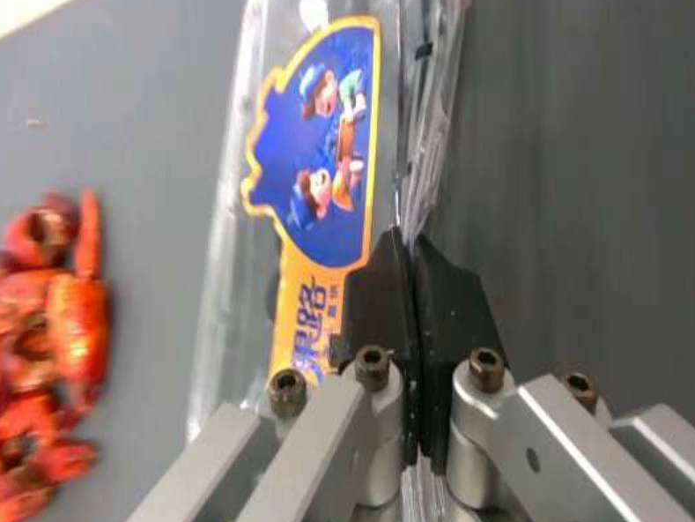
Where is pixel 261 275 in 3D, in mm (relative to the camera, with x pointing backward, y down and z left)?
(-193, 5, 38)

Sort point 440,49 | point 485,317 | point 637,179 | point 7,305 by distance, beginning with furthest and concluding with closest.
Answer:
point 7,305
point 440,49
point 637,179
point 485,317

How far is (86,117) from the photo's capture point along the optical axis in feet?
0.98

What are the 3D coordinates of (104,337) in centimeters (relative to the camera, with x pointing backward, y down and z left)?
(-23.1, 3.0, 12.8)

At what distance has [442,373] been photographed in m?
0.09

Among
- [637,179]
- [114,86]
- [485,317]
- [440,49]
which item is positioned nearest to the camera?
[485,317]

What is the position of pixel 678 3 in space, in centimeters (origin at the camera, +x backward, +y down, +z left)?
(-13.3, -6.3, -10.9)

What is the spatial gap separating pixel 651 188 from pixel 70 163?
0.33 meters

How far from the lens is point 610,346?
0.12m

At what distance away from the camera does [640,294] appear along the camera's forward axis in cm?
12.2

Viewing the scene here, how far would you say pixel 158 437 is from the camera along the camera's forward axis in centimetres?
20.2

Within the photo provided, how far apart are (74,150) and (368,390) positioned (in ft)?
0.95

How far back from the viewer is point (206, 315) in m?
0.20

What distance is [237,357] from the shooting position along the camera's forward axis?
19.0 centimetres

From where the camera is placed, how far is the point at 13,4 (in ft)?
1.34

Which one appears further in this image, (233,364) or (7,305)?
(7,305)

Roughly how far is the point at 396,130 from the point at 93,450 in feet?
0.63

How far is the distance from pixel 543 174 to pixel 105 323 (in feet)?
0.72

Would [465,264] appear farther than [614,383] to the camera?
Yes

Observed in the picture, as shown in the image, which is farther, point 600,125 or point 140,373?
point 140,373

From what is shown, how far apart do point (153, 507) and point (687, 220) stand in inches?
5.66

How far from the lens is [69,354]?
0.727 ft
